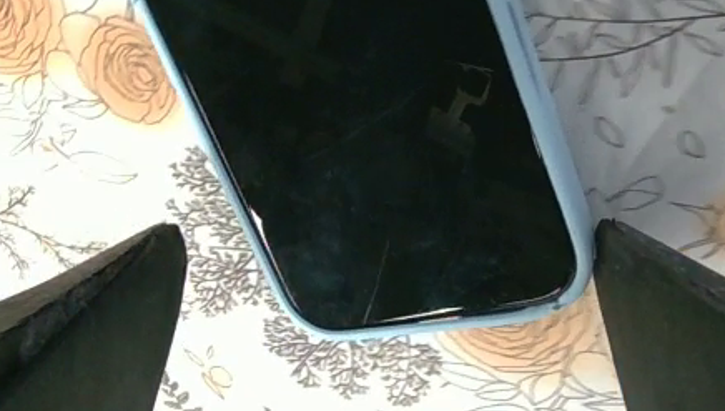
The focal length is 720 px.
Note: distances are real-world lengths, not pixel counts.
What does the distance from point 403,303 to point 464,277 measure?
1.6 centimetres

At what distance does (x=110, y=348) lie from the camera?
0.378 feet

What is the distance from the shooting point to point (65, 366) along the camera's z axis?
0.100 metres

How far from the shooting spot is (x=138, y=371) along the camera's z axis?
0.127 metres

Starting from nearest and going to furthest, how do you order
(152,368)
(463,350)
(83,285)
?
(83,285), (152,368), (463,350)

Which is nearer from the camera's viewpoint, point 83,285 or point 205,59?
point 83,285

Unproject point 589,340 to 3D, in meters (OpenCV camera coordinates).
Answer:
(0.052, 0.030, 0.164)

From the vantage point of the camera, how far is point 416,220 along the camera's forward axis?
0.148 m

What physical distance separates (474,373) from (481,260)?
0.142 feet

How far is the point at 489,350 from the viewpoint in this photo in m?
0.174

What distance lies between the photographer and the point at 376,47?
0.134 meters

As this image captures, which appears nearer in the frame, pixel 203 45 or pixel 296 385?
pixel 203 45

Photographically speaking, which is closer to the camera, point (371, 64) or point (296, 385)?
point (371, 64)

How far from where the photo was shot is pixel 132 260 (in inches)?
4.86

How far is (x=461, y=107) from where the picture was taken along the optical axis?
13.4cm

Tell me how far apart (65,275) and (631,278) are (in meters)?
0.095

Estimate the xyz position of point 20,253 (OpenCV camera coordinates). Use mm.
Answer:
(-101, 14, 218)

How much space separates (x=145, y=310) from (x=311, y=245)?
4.1 centimetres

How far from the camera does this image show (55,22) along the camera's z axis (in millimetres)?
176

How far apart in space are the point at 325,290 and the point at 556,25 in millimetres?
76

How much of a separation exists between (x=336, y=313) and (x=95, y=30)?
0.291 feet

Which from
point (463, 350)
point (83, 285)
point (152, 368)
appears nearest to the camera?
point (83, 285)

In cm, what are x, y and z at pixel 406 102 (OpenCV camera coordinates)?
(0.9, -2.0, 13.7)
